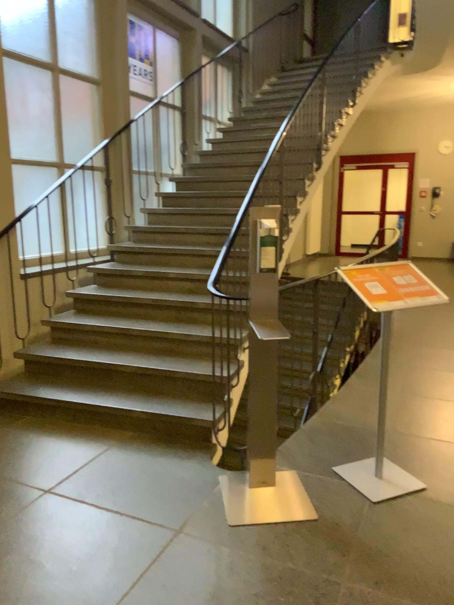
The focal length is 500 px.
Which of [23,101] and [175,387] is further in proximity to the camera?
[23,101]

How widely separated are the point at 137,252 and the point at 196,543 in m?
2.99

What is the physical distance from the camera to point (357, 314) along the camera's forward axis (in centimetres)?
381

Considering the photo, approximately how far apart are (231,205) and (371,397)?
2.20 metres

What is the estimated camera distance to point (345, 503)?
7.50 ft

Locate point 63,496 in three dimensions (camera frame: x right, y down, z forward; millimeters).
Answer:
(-759, 939, 2332)

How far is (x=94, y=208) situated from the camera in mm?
4422

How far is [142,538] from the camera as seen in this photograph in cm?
204

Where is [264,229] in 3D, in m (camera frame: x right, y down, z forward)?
(0.17, -0.29, 2.19)

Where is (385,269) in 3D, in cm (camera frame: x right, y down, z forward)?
(81, -13, 254)

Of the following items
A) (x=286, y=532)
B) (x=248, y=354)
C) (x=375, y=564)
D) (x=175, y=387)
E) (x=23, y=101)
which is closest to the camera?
(x=375, y=564)

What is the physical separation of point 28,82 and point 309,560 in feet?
12.4

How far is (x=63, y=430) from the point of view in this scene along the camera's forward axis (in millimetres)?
3000

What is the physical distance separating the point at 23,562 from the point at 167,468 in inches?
33.3

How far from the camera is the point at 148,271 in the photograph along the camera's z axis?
429 centimetres

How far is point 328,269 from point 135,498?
1.92 meters

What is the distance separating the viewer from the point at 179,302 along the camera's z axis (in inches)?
152

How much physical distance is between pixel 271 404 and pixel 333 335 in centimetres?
127

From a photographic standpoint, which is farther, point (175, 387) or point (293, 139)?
point (293, 139)

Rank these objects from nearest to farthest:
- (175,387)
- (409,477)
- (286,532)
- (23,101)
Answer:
(286,532)
(409,477)
(175,387)
(23,101)

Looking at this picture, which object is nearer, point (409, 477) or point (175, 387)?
point (409, 477)

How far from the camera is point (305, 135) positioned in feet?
15.3

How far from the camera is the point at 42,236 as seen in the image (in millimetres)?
3953
